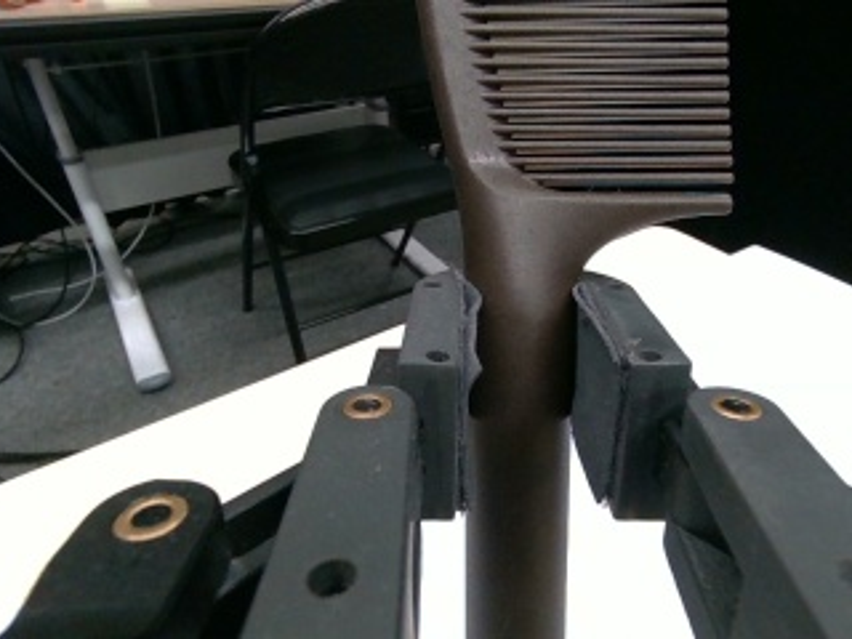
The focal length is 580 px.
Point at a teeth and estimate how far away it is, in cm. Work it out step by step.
Pixel: (603, 70)
Edge pixels: (485, 95), (728, 95)
Size in pixels = 728 − 485 = 243 px
Physical size ≈ 4.3 cm
Distance from the camera = focal length × physical size / size in pixels = 580 × 4.3 / 243 = 10.3 cm
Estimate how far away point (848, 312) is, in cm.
43.2
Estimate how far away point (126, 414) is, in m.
1.210
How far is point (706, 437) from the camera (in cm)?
6.8
